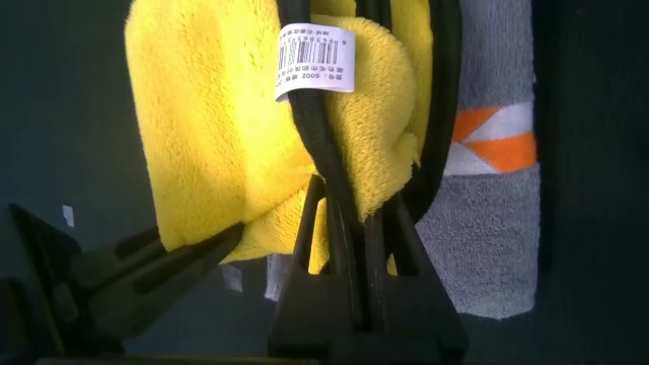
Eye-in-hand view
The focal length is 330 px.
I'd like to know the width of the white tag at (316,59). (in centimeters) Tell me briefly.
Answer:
Edge to edge, the white tag at (316,59) spans 2.0 cm.
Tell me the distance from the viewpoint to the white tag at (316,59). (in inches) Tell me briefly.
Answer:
In camera coordinates, the white tag at (316,59) has a depth of 3.3 in.
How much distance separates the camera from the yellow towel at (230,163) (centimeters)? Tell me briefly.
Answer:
The yellow towel at (230,163) has a depth from the camera of 13.0 cm.
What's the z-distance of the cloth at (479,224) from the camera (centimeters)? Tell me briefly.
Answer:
From the viewpoint of this photo, the cloth at (479,224) is 18.3 cm away.
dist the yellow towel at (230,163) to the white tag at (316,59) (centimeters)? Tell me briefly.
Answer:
The yellow towel at (230,163) and the white tag at (316,59) are 6.3 cm apart.
